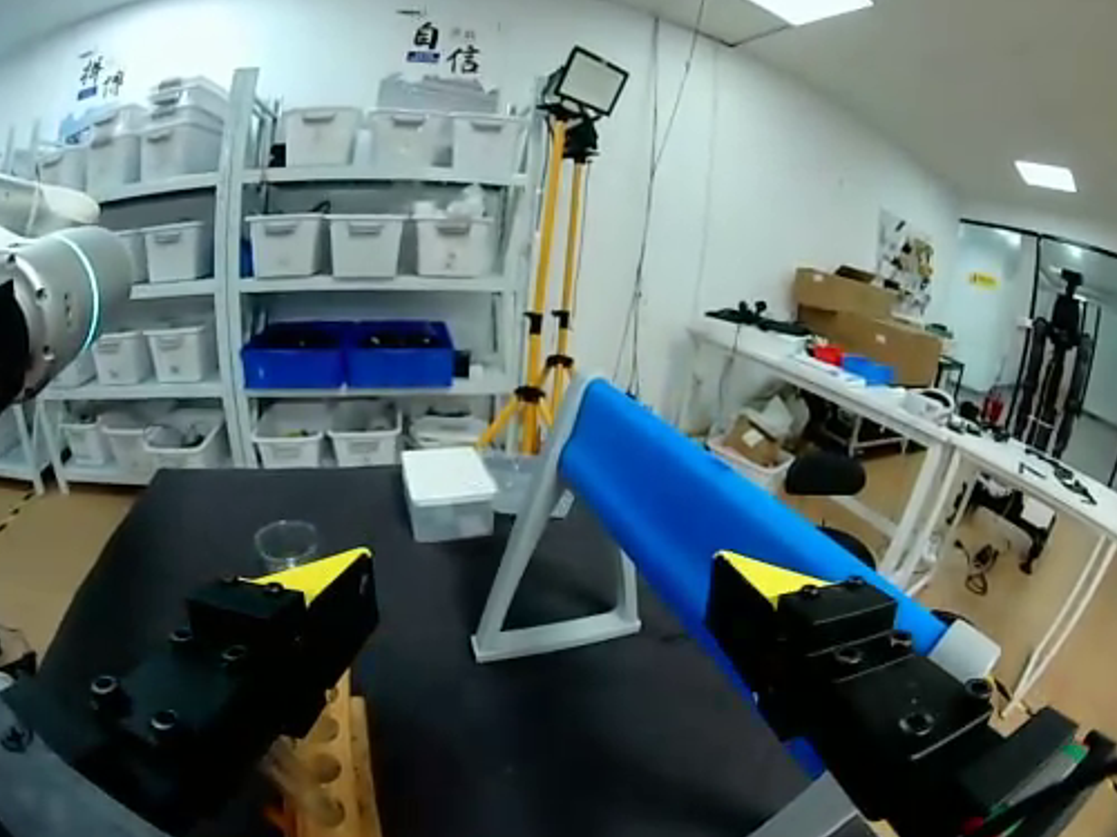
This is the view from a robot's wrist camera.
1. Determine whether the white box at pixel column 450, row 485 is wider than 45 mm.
Yes.
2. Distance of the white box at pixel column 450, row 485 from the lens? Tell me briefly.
557 mm or so.
